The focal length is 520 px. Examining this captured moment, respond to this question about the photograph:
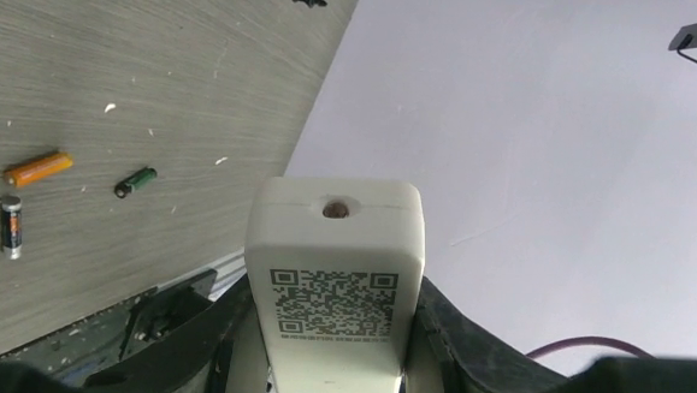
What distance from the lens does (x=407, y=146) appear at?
86.9cm

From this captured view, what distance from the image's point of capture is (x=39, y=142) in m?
0.310

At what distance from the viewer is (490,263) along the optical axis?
2.851ft

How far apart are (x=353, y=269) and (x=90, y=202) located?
34.5 cm

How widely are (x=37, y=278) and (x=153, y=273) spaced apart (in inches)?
7.38

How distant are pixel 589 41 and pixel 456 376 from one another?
874mm

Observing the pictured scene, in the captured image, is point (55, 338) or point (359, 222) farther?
point (55, 338)

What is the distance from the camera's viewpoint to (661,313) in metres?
0.839

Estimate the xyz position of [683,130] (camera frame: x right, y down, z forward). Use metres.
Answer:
(0.521, -0.103, 0.812)

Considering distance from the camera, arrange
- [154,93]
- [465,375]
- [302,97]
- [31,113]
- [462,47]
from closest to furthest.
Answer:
[465,375], [31,113], [154,93], [302,97], [462,47]

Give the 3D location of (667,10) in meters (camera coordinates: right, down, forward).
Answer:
(0.488, -0.285, 0.800)

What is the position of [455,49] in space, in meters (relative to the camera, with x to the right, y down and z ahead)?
(0.173, -0.237, 0.846)

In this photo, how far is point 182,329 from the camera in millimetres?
92

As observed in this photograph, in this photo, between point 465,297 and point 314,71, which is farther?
point 465,297

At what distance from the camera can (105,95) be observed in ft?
1.147

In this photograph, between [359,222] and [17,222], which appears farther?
[17,222]

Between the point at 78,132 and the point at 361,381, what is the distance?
289mm

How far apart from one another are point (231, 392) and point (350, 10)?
80.3 cm

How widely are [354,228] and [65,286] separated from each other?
383mm

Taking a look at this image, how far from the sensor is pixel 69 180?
35.2cm

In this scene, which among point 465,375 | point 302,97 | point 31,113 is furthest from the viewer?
point 302,97

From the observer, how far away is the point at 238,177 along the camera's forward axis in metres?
0.671

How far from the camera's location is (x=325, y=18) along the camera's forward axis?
2.382 feet
